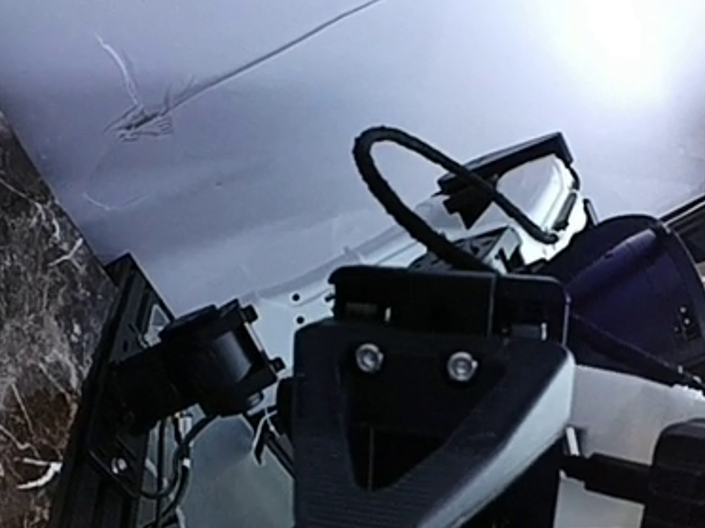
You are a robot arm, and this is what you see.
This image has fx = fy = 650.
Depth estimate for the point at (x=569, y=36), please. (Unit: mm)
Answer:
680 mm.
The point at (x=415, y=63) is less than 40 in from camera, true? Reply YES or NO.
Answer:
YES.
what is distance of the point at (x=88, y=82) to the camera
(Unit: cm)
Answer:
62.9 cm.
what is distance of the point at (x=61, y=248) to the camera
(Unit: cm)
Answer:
57.4 cm.
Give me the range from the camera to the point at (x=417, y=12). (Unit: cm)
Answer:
65.0 cm.
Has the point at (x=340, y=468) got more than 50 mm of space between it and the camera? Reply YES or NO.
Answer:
YES.
